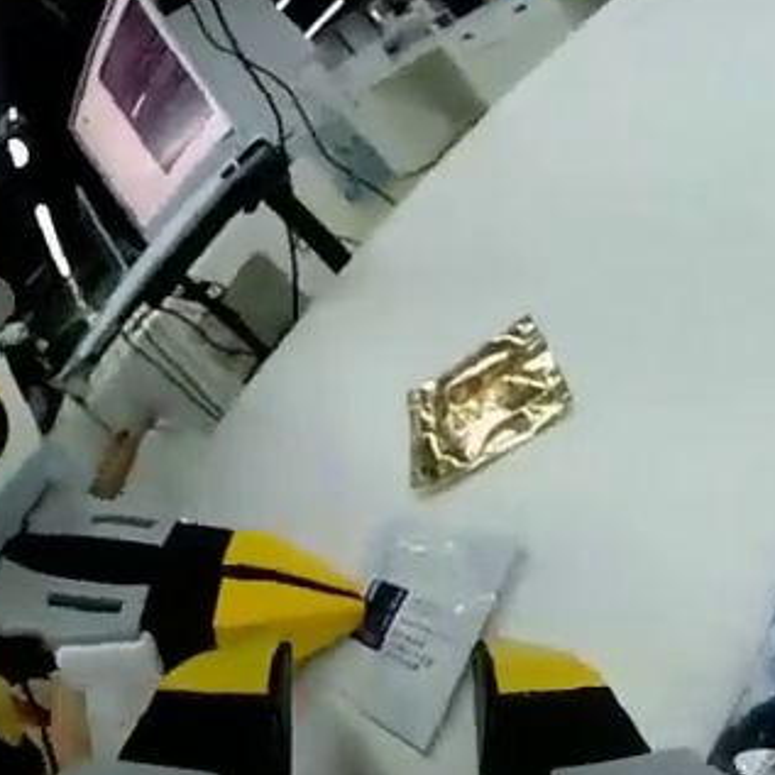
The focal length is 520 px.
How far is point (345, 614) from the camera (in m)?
0.15
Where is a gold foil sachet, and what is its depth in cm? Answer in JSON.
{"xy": [477, 411], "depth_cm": 19.0}
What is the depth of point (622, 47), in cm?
37.4
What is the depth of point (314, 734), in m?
0.14
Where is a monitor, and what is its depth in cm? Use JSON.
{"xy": [152, 130], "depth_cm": 47.7}
